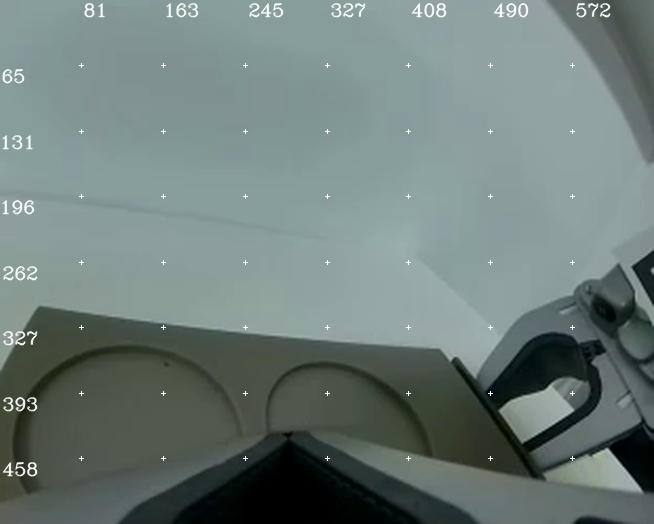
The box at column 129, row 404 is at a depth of 10 cm.
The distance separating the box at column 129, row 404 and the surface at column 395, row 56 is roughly 50 cm.
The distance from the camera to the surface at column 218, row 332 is 15 cm.
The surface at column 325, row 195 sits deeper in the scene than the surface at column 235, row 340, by 33 cm.
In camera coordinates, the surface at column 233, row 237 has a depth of 39 cm.
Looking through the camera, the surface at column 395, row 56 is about 41 cm away.
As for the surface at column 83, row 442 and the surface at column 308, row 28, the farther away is the surface at column 308, row 28.
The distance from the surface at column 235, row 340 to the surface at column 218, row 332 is 1 cm.
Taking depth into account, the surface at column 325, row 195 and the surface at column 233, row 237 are 16 cm apart.
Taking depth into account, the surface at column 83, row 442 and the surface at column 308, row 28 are 45 cm apart.
